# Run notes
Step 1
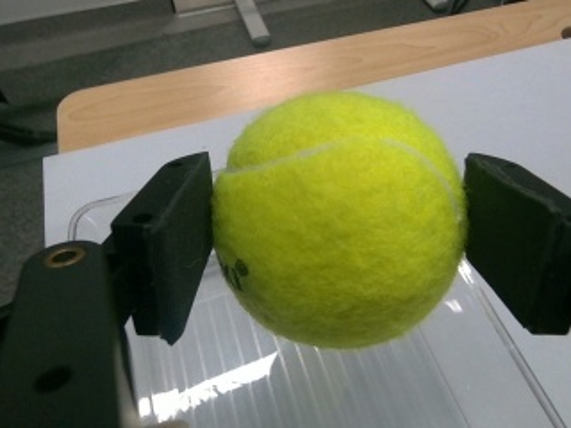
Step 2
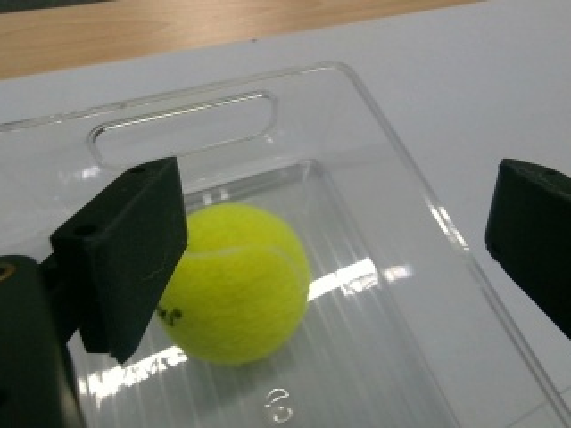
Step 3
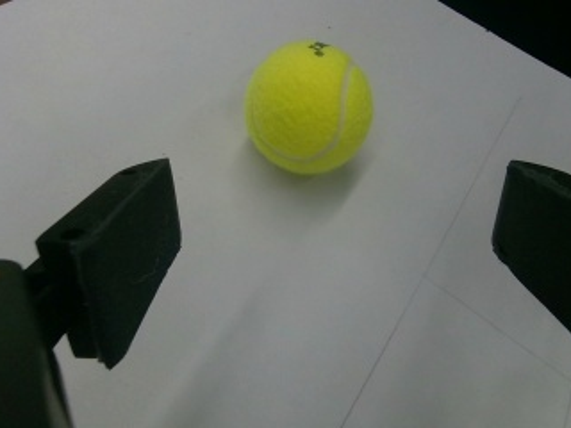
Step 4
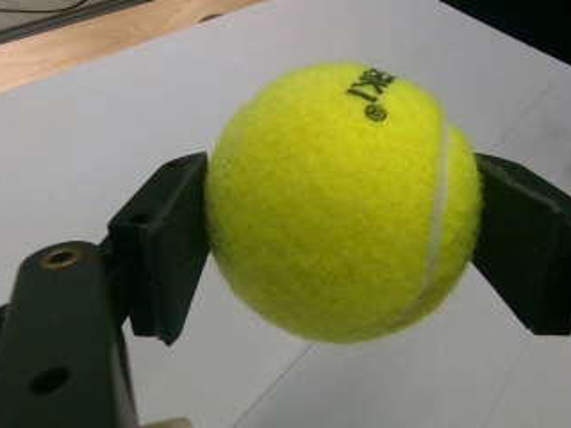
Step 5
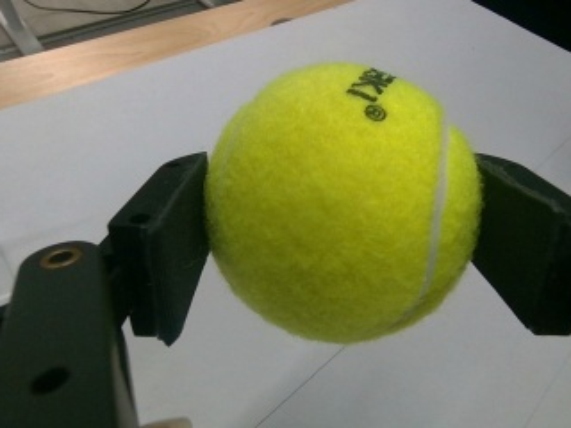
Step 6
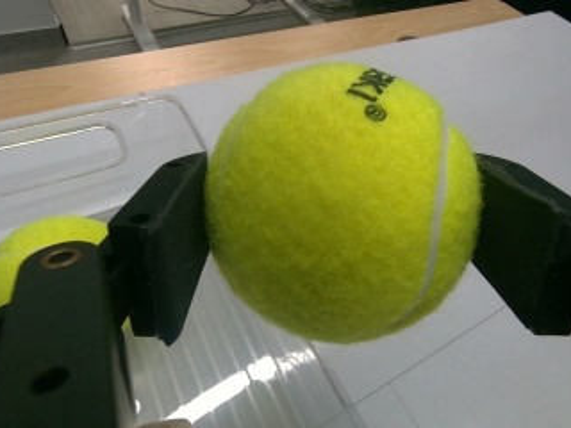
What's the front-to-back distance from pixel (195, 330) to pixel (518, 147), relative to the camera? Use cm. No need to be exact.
13
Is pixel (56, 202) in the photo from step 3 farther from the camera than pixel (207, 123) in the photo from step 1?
No.
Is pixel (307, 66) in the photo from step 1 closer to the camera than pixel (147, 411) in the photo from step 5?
No.
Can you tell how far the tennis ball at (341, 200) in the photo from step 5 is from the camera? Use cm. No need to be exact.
6
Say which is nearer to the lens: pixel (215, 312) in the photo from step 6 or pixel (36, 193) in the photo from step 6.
pixel (215, 312) in the photo from step 6
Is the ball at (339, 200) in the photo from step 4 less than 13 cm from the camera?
Yes.
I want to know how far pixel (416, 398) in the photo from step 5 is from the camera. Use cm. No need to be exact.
20
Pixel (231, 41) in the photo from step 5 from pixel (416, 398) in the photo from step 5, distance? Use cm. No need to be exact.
36
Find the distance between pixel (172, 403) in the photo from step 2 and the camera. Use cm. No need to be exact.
17
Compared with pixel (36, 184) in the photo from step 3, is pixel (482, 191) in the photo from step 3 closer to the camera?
No.
